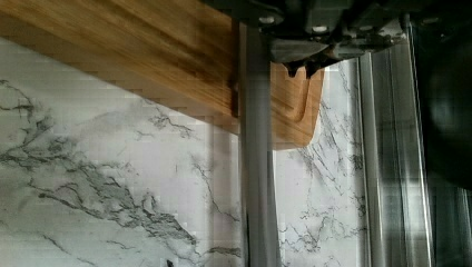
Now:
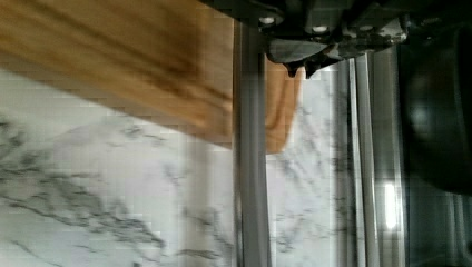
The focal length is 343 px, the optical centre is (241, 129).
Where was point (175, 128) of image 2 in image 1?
[202, 119]
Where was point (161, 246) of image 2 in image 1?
[193, 243]
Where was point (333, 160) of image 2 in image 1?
[353, 157]
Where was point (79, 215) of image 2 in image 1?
[109, 208]
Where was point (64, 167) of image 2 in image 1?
[92, 155]
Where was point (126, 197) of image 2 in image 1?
[156, 189]
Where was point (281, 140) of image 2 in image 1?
[307, 133]
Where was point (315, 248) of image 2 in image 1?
[340, 248]
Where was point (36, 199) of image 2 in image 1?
[64, 190]
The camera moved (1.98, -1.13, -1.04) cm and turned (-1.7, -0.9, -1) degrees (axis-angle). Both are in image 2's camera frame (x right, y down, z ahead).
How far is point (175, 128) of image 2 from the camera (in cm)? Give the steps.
In image 1: (202, 119)
Lens distortion: small
With the camera's turn undone = (202, 119) rotated by (1.7, 0.9, 1) degrees = (208, 108)
Shift in x = 208 - 175 = 33 px
Pixels from centre = 208 - 241 = -33 px
Depth = (focal length × move right - pixels from centre × move ahead) / shift = (343 × 1.98 - (-33) × (-1.04)) / 33 = (679.14 - 34.32) / 33 = 644.82 / 33 = 19.5 cm
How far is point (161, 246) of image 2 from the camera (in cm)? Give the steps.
In image 1: (193, 243)
Lens distortion: small
With the camera's turn undone = (193, 243) rotated by (1.7, 0.9, 1) degrees = (197, 231)
Shift in x = 197 - 161 = 36 px
Pixels from centre = 197 - 241 = -44 px
Depth = (focal length × move right - pixels from centre × move ahead) / shift = (343 × 1.98 - (-44) × (-1.04)) / 36 = (679.14 - 45.76) / 36 = 633.38 / 36 = 17.6 cm
